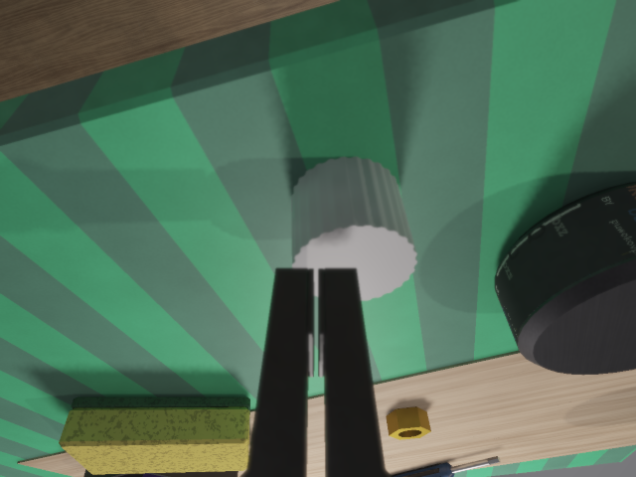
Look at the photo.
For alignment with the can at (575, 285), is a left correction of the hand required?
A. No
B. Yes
A
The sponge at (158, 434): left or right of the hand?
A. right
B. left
B
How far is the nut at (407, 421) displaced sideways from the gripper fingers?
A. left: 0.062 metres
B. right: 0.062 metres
B
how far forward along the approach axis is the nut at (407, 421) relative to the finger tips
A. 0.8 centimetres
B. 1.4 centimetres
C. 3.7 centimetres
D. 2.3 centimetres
C
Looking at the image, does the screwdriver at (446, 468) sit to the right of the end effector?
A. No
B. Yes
B
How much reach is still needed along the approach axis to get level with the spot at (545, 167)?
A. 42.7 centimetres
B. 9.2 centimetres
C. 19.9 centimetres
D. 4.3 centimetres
D
